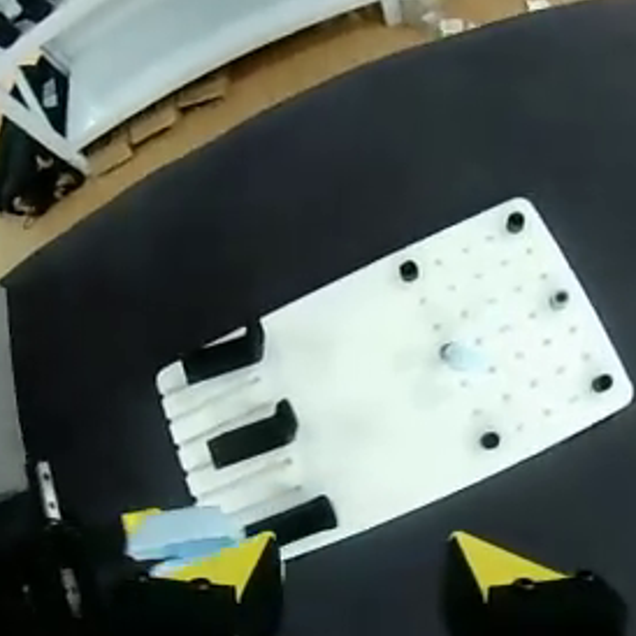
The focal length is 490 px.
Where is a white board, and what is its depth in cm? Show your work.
Position in the image: (398, 414)
Endpoints: (338, 281), (439, 498)
Span in pixels = √((439 - 338)² + (498 - 281)²) = 239 px
True span ≈ 15.7 cm
Depth = focal length × true span / span in pixels = 490 × 15.7 / 239 = 32.2 cm
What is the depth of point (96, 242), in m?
0.384
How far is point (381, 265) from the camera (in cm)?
32.8
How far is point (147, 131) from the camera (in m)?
1.290
